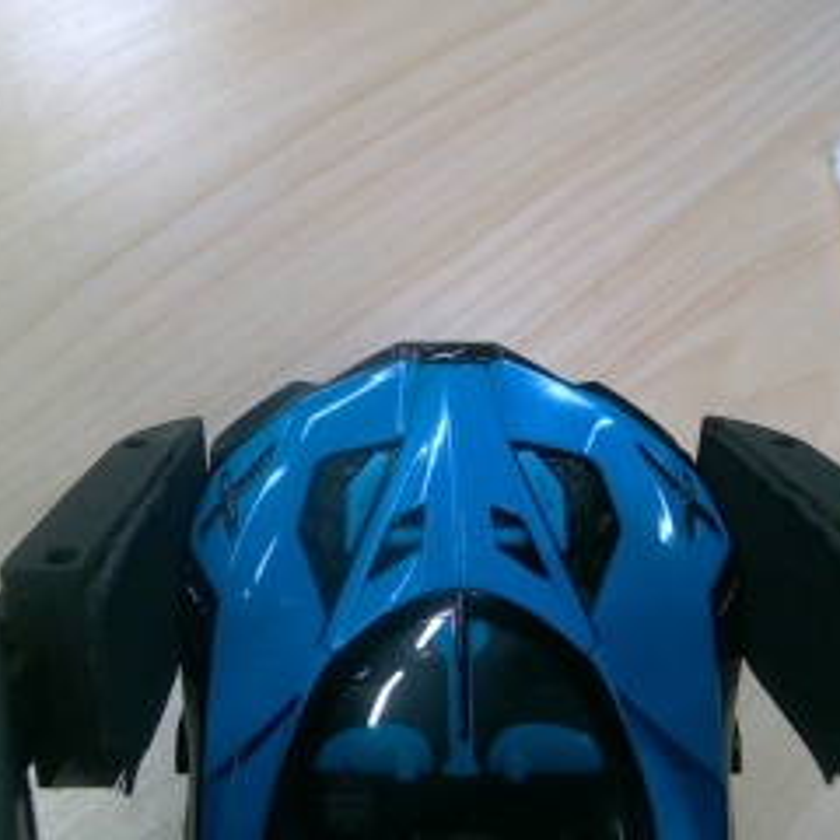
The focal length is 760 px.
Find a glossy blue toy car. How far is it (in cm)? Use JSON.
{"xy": [463, 670], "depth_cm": 7.1}
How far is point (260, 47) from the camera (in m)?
0.21
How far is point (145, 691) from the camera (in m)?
0.08
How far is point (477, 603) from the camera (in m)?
0.07
